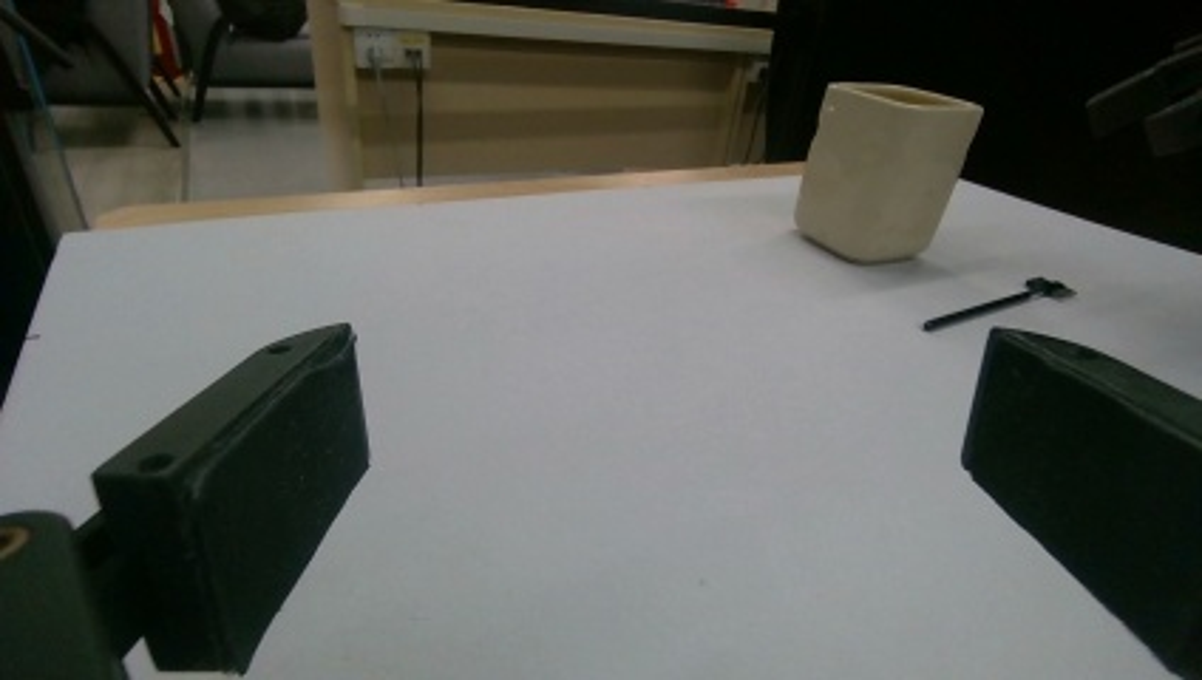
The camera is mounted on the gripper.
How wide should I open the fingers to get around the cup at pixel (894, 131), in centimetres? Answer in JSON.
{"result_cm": 9.8}
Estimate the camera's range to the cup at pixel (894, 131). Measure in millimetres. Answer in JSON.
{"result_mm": 383}
